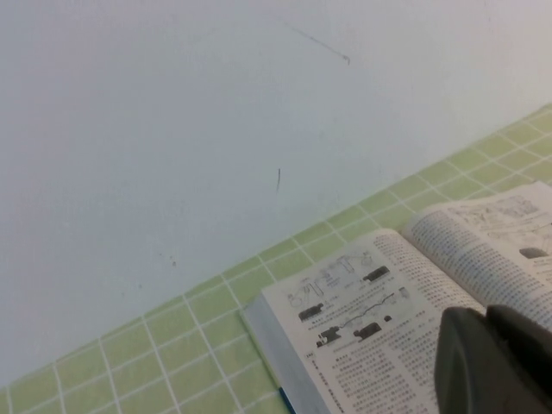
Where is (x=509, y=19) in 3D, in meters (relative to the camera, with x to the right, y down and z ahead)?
(0.302, -0.250, 0.672)

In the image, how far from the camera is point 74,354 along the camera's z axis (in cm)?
56.9

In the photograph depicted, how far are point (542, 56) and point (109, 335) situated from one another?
683mm

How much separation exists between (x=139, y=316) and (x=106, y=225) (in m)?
0.127

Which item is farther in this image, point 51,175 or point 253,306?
point 253,306

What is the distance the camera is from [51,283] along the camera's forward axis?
0.527m

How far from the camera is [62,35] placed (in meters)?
0.427

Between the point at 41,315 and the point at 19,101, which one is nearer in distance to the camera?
the point at 19,101

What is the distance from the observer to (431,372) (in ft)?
1.401

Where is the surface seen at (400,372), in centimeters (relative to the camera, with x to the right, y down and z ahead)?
(10.6, 13.2, 43.7)

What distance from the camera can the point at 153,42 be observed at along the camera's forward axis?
1.528ft

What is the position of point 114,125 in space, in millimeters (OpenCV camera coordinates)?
(-146, -82, 481)

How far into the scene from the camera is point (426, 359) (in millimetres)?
437

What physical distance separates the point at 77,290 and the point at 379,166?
393 mm

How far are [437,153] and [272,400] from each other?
1.396ft

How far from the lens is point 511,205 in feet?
2.049

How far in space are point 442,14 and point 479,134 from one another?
0.673 ft

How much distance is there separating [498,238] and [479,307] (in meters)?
0.116

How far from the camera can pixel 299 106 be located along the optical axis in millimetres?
574

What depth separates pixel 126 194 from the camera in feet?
1.714

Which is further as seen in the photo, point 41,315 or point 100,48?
point 41,315
